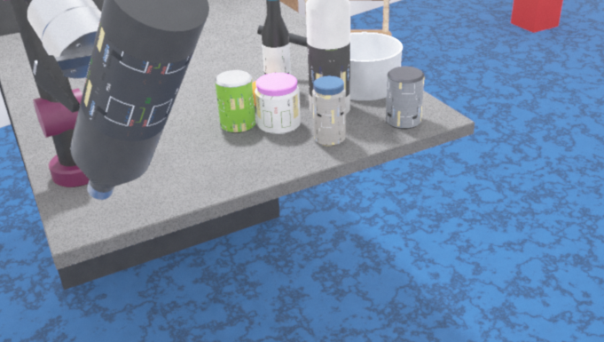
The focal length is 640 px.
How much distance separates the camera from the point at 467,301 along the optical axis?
86.27 inches

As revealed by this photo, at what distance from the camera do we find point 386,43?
1.487m

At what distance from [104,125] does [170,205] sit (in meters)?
0.480

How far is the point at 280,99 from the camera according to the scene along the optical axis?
4.104 ft

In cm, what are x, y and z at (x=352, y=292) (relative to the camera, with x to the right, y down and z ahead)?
(17.9, 42.9, 225.2)

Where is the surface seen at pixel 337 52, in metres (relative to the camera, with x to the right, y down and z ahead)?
(0.071, -0.236, 1.273)

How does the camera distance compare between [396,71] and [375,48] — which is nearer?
[396,71]

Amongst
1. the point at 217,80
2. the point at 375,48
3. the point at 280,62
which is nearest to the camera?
the point at 217,80

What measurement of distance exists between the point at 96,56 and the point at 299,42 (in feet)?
2.971

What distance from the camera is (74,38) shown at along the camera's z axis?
0.664 metres

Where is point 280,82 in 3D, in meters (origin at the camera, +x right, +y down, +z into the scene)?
(-0.042, -0.177, 1.272)

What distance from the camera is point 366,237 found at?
8.222ft

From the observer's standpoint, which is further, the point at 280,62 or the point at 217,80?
the point at 280,62

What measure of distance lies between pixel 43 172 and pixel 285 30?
22.40 inches

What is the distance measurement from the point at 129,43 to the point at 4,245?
7.491 feet

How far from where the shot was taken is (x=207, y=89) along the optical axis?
149.0 cm

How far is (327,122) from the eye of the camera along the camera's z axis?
121.6 cm

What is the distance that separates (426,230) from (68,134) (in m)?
1.694

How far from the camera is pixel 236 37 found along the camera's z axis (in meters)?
1.761

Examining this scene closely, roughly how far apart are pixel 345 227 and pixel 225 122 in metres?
1.349

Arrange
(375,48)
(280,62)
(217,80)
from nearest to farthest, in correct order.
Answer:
(217,80), (280,62), (375,48)

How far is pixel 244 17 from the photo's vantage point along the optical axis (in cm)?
189.9
